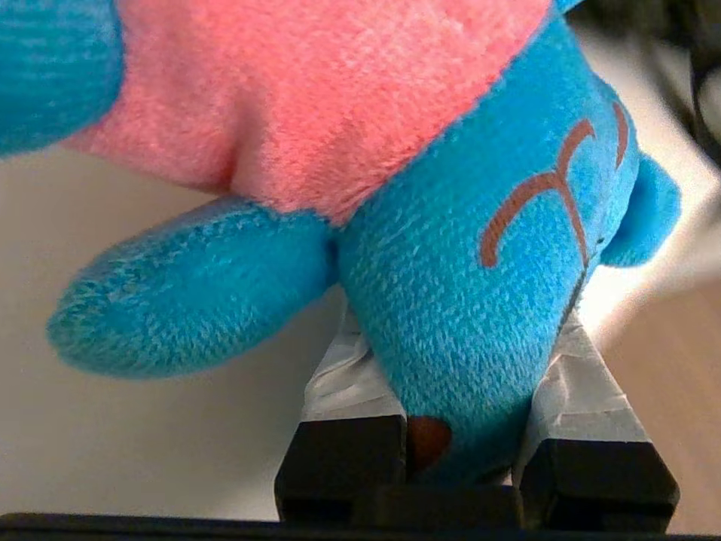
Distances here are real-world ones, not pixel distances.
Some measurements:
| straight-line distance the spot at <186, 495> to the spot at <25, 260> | 7 centimeters |
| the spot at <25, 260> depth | 13 centimeters |
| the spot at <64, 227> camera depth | 14 centimeters |
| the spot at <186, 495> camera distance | 13 centimeters |
